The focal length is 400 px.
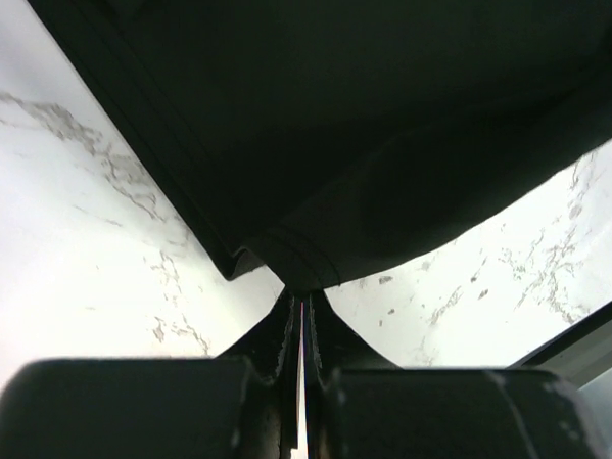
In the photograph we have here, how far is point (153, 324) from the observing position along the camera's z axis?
8.48 inches

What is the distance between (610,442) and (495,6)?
32.26 inches

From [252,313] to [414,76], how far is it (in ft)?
0.51

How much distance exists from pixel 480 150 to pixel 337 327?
0.509 feet

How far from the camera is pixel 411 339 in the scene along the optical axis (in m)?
0.31

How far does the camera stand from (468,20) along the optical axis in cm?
18.4

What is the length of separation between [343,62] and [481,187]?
0.332 feet

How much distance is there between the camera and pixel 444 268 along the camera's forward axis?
11.07 inches

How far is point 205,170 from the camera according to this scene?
0.18m

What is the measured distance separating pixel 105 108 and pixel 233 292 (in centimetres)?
11.4

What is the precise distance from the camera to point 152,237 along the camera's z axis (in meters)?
0.19

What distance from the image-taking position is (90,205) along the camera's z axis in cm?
17.2

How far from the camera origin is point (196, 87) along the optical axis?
16.3 centimetres

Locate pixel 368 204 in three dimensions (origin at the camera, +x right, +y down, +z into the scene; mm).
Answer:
(31, -12, 203)

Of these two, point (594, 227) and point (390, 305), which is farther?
point (594, 227)

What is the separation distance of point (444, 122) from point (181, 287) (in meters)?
0.16

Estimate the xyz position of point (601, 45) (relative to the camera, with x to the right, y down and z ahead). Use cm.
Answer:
(15.2, -9.5, 20.6)

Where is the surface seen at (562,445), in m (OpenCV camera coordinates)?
(0.019, 0.016, 0.029)

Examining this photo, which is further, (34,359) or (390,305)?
(390,305)

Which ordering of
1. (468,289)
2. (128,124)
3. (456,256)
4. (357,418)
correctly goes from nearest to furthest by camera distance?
(357,418) < (128,124) < (456,256) < (468,289)

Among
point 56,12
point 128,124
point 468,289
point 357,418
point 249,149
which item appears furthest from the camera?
point 468,289

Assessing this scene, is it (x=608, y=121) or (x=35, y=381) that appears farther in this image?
(x=608, y=121)

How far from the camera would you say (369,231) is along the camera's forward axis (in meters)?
0.20
